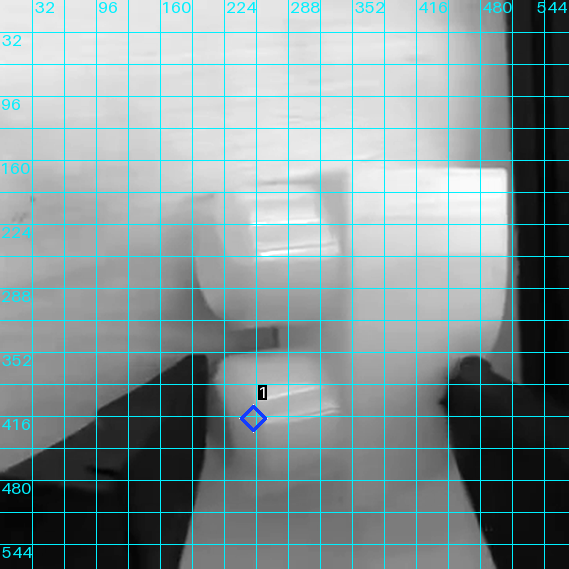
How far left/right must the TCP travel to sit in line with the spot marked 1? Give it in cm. Left 1.6 centimetres.
